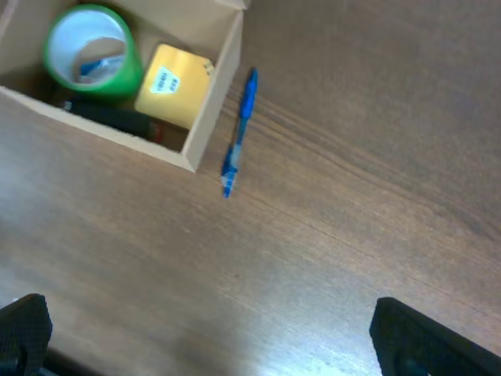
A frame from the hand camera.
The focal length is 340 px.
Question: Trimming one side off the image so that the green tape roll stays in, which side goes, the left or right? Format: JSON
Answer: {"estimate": "right"}

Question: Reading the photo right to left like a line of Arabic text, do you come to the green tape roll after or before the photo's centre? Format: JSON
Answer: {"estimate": "after"}

